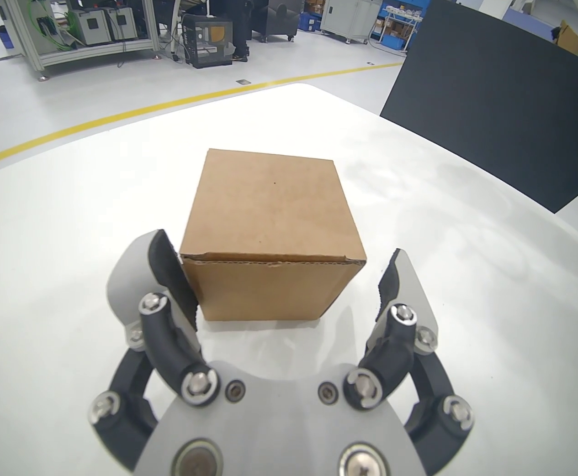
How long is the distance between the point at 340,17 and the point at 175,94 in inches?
189.39

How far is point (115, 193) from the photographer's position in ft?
0.678

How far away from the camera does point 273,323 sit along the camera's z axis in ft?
0.516

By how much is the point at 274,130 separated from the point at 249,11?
10.846ft

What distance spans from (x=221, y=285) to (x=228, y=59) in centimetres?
315.8

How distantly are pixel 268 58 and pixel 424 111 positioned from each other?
115.04 inches

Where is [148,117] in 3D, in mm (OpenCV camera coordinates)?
(-994, -853, 1467)

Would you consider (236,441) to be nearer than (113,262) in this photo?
Yes

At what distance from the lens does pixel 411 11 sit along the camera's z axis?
4.675m

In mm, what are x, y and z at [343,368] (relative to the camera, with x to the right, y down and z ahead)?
(16, 39, 63)

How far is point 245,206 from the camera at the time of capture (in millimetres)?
107

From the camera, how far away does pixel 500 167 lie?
739mm

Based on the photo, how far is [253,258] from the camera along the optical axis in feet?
0.306

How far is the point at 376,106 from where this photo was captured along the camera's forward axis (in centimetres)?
239.5

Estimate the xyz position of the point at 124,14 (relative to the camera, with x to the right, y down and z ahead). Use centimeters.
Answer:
(-156.7, -213.4, 179.9)

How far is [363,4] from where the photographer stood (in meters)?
4.188

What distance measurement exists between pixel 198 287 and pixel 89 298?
4.27 inches

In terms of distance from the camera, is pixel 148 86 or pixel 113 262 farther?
pixel 148 86

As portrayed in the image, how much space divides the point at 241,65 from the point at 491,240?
10.110ft

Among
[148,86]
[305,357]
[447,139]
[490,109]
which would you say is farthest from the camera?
[148,86]

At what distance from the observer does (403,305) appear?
0.275 ft

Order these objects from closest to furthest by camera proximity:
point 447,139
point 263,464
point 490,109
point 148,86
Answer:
1. point 263,464
2. point 490,109
3. point 447,139
4. point 148,86

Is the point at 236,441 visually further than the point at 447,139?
No
